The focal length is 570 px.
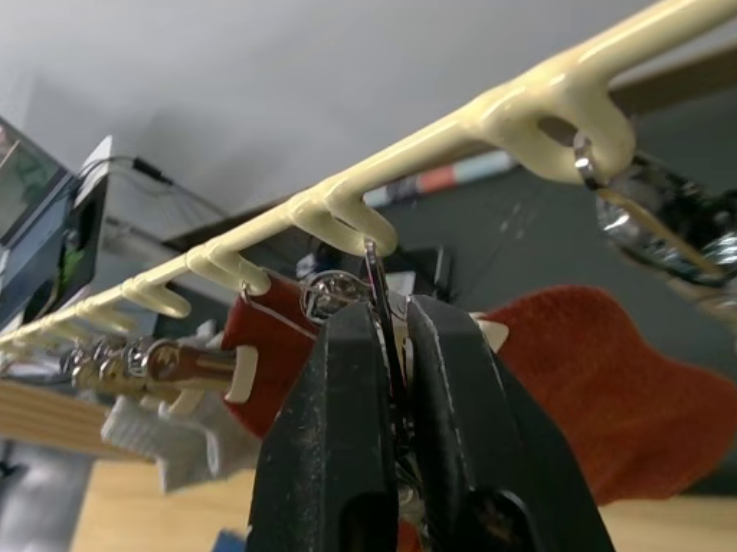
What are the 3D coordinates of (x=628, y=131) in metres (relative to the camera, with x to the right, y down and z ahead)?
(0.038, -0.021, 0.082)

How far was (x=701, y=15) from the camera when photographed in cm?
7.3

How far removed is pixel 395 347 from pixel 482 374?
1.9 cm

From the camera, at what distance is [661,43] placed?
74 mm

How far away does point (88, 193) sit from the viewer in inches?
41.26

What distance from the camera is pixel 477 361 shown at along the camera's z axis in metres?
0.07

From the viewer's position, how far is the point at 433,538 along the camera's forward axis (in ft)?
0.22

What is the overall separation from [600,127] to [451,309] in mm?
34

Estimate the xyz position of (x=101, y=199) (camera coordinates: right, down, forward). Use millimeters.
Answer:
(-492, -142, 1001)

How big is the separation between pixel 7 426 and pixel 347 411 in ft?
1.79

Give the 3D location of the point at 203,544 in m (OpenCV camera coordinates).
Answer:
(-0.137, 0.223, 0.463)

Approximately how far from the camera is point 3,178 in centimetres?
118.2

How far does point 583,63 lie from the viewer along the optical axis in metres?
0.08

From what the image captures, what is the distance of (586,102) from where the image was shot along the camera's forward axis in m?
0.07

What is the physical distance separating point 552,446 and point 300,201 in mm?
67

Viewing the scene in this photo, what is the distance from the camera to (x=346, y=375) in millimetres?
71
